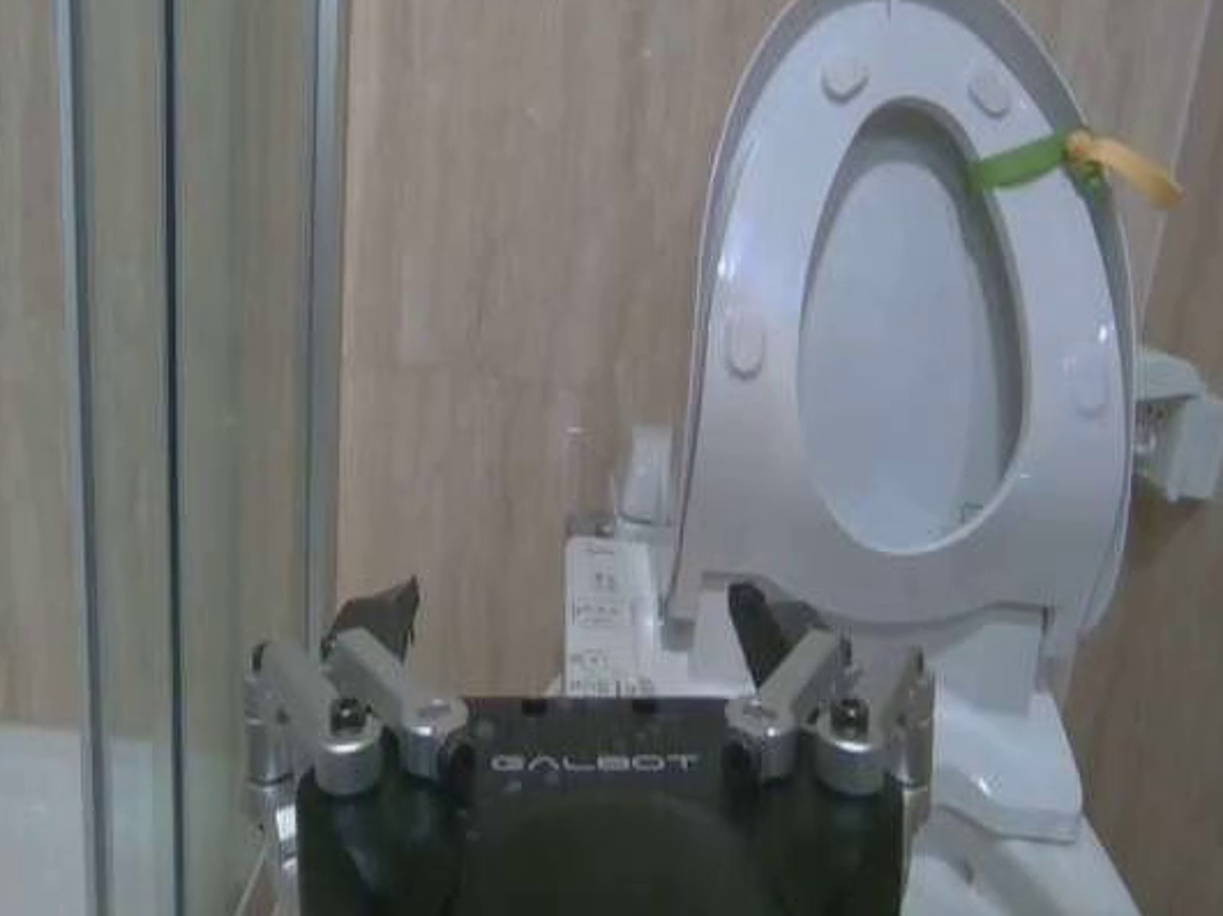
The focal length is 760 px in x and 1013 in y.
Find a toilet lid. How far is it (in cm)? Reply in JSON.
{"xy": [905, 437], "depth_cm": 72.7}
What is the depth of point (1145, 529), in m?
0.99
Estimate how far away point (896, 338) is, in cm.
72.0
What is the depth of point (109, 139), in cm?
59.0
